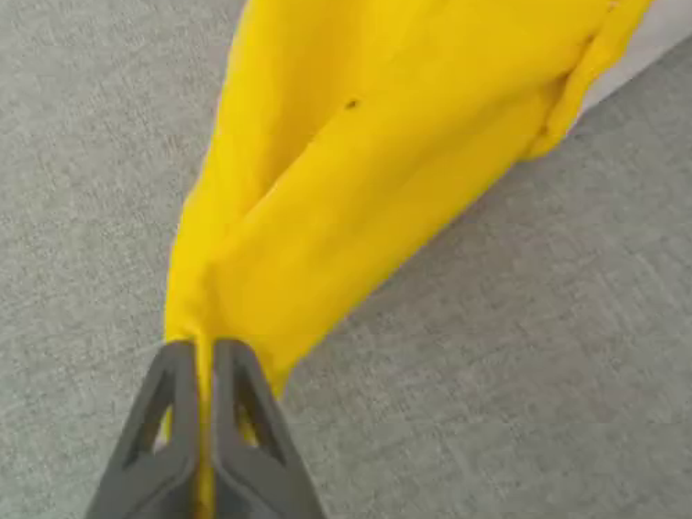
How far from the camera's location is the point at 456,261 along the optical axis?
167mm

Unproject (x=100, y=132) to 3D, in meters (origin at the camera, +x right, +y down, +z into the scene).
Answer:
(-0.069, -0.036, 0.187)

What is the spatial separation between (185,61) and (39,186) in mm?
56

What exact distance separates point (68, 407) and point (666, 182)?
0.151 m

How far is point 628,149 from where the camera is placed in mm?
179

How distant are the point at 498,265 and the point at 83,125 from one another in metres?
0.118

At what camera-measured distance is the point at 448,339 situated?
0.160 m

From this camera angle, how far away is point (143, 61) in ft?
0.649

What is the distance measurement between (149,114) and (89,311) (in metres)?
0.060

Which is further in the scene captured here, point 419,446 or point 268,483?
point 419,446

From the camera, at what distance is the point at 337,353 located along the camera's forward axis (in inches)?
6.24

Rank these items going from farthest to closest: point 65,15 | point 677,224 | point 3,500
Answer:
point 65,15 > point 677,224 > point 3,500

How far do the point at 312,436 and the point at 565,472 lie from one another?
5.2 centimetres

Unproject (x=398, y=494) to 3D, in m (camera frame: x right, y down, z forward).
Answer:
(0.011, 0.049, 0.148)

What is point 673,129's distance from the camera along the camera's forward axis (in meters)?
0.181

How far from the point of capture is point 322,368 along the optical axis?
15.7 cm

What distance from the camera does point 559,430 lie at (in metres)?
0.154

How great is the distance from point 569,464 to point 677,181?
0.238 feet

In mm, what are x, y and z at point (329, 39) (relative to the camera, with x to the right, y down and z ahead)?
(-5, -56, 176)

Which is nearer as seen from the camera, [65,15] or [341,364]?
[341,364]

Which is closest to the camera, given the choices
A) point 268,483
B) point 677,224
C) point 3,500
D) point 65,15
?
point 268,483

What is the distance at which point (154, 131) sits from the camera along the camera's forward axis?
18.6cm
